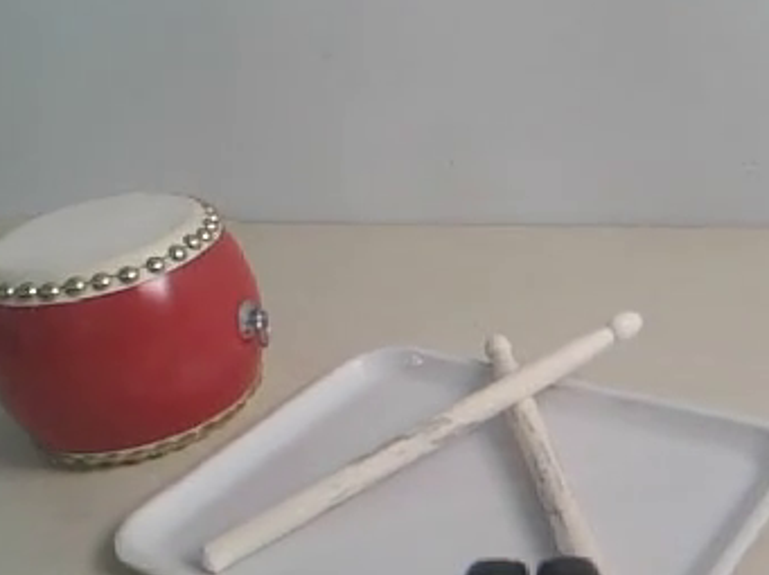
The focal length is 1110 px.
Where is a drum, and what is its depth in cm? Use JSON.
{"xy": [111, 341], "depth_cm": 53.5}
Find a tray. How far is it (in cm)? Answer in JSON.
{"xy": [709, 490], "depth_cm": 47.7}
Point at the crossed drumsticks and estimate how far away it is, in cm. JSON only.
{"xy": [402, 447], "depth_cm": 51.1}
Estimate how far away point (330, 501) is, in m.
0.498
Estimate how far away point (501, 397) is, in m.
0.526
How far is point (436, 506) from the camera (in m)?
0.494
